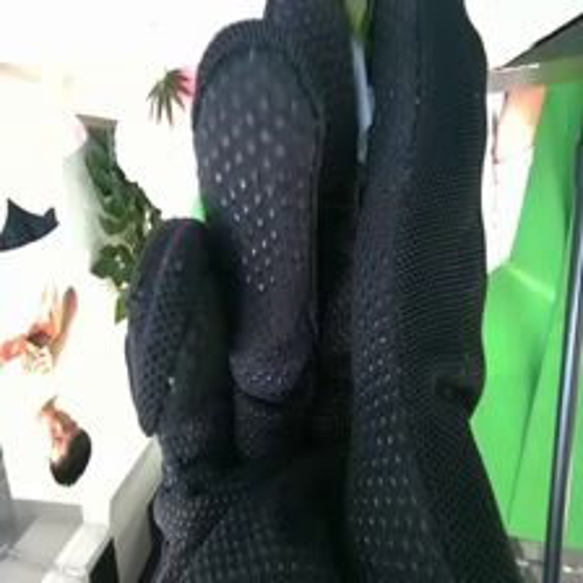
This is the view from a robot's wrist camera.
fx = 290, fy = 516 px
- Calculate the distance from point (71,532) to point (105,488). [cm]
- 37 cm or so.
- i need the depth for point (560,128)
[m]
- I'd say 1.06 m.
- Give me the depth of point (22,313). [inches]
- Somewhere near 61 in.
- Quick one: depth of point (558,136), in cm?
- It's roughly 107 cm from the lens.
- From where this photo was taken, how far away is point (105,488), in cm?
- Somewhere near 264 cm.
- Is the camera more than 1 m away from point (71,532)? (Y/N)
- Y.
